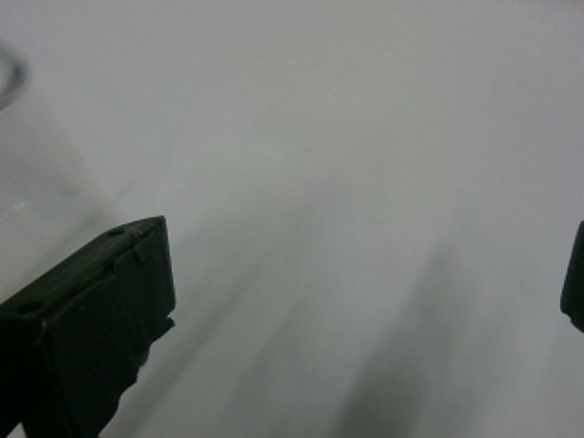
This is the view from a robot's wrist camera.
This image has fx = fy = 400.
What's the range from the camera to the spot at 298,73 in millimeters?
~194 mm
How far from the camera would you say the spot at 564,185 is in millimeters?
~170 mm
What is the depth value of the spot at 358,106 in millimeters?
~186 mm
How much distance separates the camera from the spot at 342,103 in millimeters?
~186 mm
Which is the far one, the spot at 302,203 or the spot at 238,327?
the spot at 302,203
